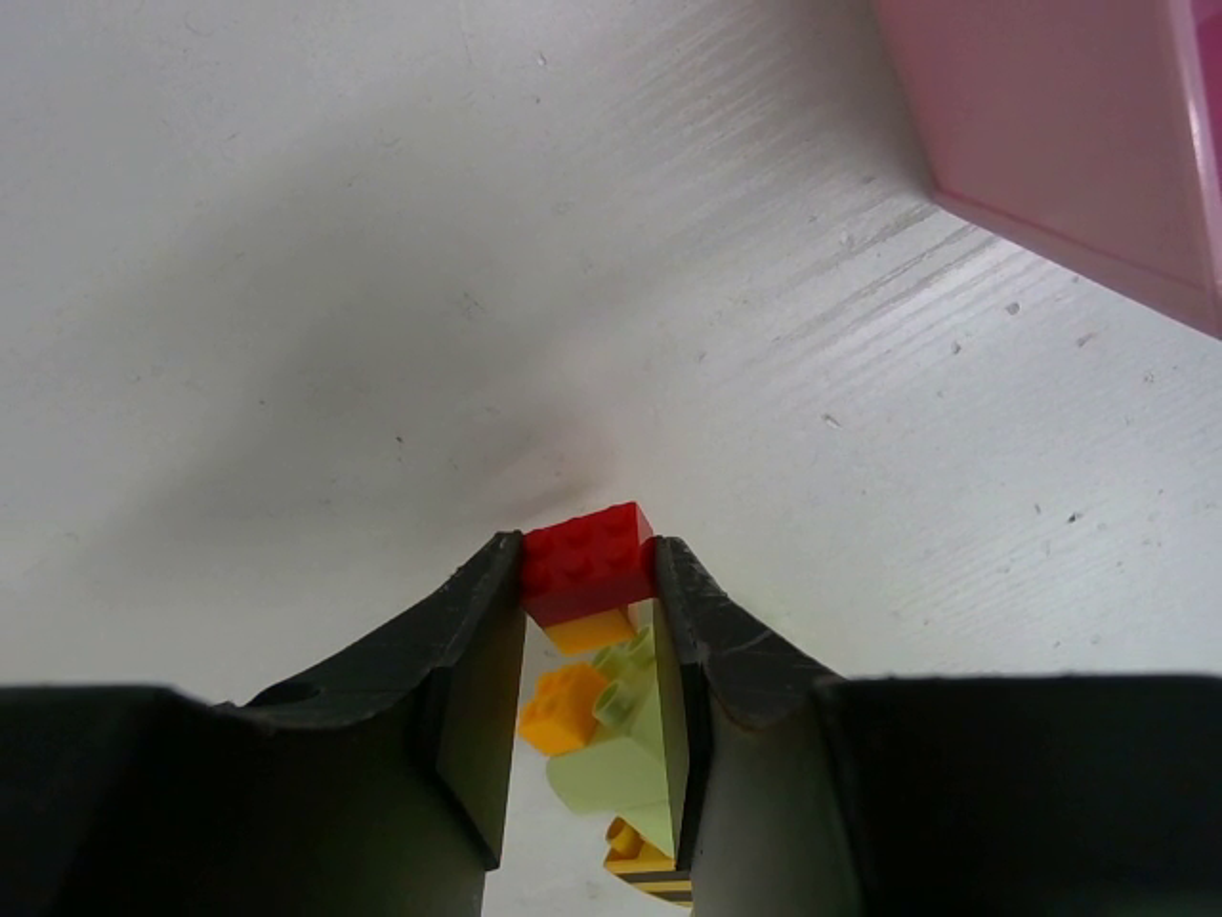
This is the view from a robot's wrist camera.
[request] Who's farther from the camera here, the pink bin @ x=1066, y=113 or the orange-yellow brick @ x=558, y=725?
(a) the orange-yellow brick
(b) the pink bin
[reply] a
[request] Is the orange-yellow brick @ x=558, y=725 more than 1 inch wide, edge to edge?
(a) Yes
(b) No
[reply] b
